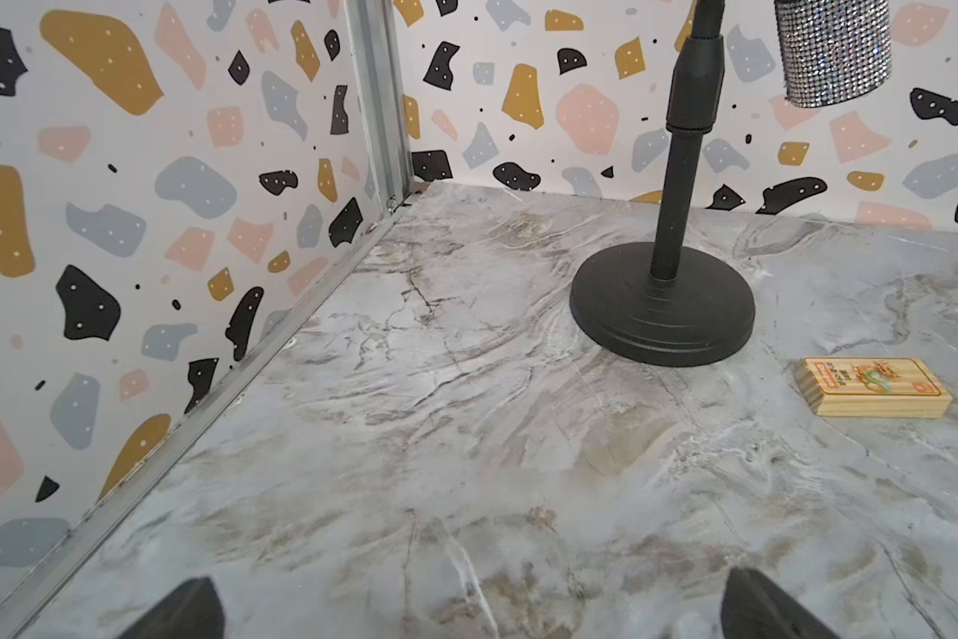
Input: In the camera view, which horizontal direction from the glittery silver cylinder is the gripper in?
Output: Left
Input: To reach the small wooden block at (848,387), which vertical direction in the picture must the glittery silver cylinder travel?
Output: Down
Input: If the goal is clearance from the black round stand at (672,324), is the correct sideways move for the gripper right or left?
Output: Left
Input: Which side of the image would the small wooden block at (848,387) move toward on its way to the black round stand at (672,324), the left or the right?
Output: Left
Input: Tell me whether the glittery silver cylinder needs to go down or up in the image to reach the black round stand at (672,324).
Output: Down
